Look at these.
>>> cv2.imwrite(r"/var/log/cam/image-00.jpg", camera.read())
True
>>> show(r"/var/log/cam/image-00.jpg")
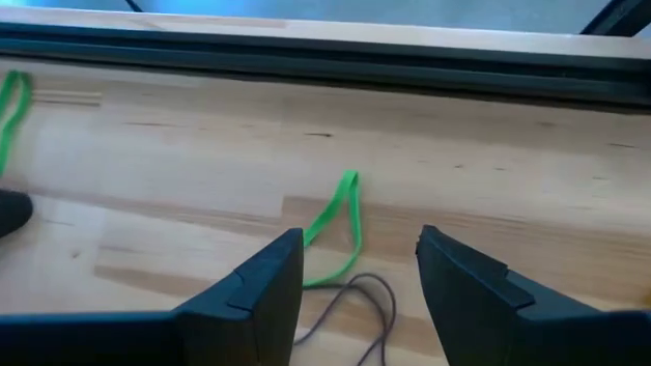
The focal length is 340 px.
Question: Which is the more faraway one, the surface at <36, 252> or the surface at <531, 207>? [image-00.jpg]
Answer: The surface at <36, 252>.

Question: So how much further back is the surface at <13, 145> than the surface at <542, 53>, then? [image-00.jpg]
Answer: 75 millimetres.

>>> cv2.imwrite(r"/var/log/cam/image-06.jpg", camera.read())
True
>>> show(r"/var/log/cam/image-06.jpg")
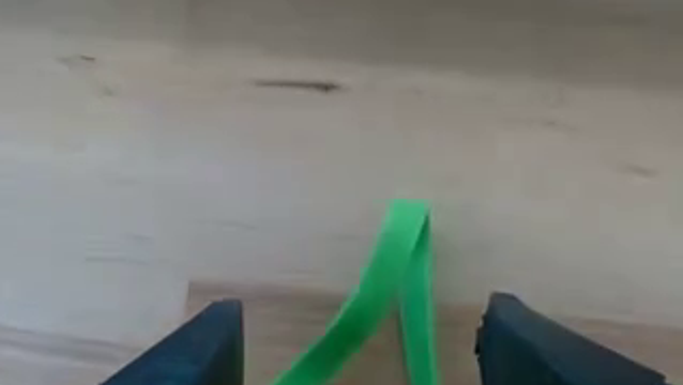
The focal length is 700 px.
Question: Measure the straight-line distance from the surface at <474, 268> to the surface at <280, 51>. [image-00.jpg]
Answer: 173 millimetres.

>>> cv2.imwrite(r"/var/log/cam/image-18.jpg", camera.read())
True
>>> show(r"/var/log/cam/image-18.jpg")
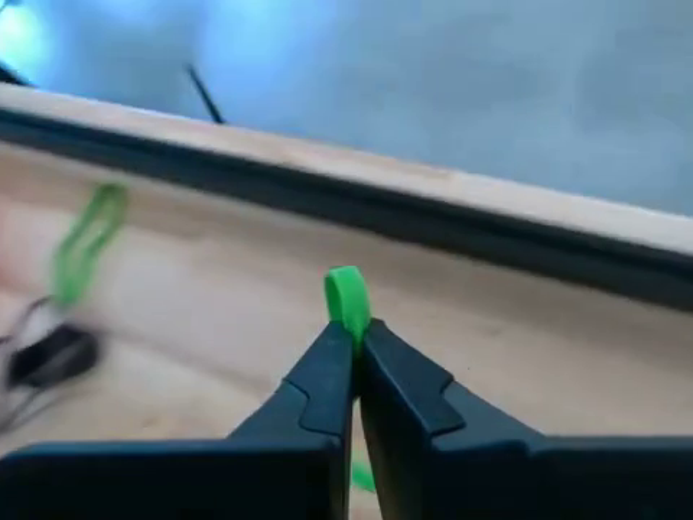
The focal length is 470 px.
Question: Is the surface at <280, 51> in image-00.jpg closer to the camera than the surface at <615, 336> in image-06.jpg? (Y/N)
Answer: N.

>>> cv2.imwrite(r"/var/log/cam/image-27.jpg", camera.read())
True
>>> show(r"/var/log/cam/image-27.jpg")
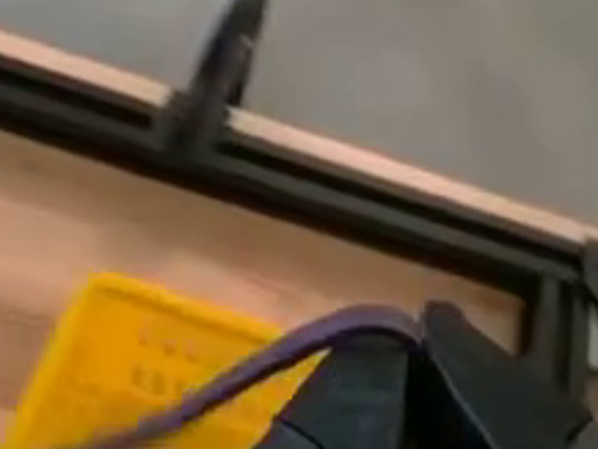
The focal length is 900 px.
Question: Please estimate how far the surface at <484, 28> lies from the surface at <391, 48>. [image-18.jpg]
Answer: 208 millimetres.

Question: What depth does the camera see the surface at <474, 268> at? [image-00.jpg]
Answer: 74 millimetres.

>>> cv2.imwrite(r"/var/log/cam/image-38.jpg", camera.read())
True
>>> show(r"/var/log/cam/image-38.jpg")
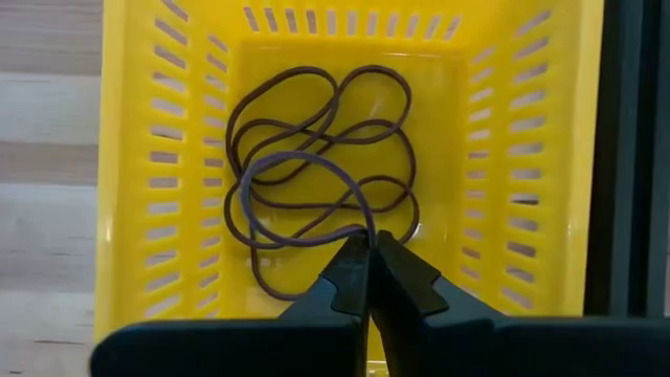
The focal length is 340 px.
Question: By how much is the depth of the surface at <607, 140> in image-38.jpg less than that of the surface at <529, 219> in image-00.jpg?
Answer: 51 millimetres.

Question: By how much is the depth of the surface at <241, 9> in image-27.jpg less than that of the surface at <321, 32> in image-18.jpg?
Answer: 814 millimetres.

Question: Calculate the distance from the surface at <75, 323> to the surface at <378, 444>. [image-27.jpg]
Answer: 189 millimetres.

